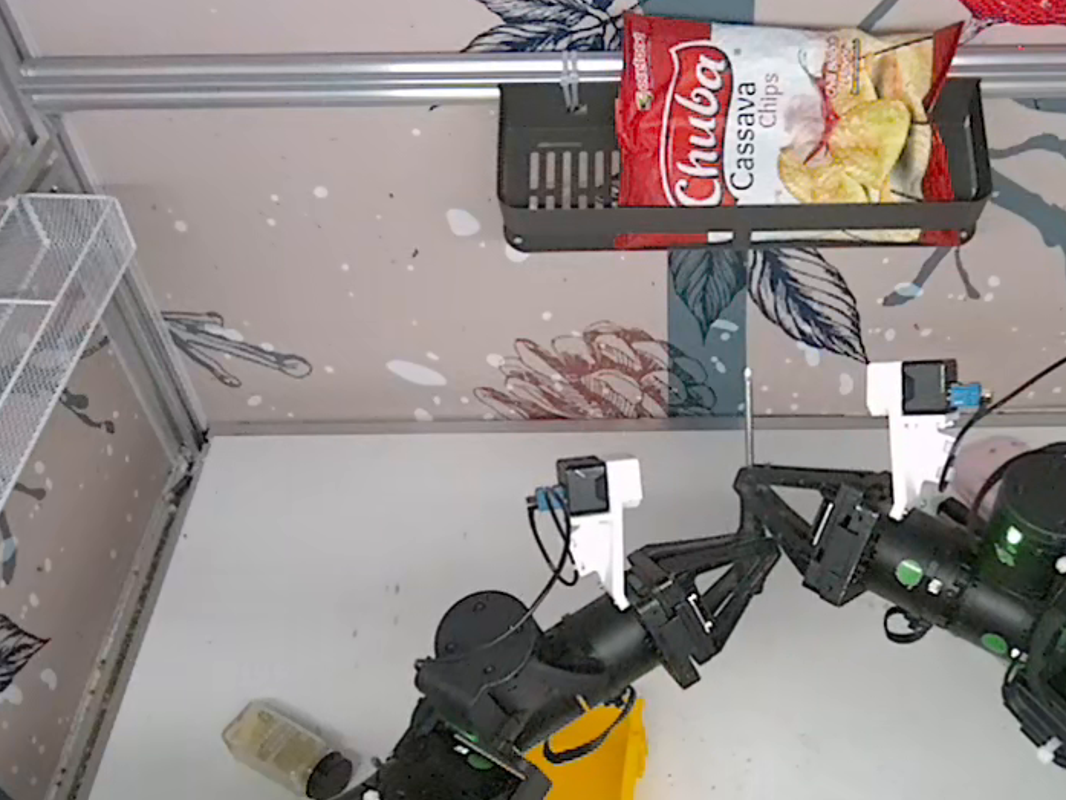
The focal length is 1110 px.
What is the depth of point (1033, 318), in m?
1.19
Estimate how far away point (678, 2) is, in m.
0.94
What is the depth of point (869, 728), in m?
0.98
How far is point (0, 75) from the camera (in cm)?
92.2
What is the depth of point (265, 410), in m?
1.26
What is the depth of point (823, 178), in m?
0.90
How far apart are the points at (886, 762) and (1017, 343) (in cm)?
50.7
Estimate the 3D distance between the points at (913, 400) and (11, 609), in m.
0.80
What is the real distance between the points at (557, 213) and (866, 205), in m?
0.26
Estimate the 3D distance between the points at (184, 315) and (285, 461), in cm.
18.4
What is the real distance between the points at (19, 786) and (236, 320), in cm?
50.1
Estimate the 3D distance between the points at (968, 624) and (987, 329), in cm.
65.1
